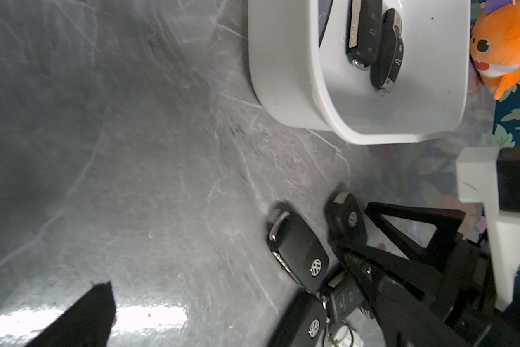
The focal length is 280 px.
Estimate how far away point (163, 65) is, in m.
0.148
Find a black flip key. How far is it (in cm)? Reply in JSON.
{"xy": [294, 243], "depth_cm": 19.7}
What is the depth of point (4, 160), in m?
0.110
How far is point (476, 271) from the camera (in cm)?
18.0
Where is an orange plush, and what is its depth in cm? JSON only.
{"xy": [511, 34], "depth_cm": 41.7}
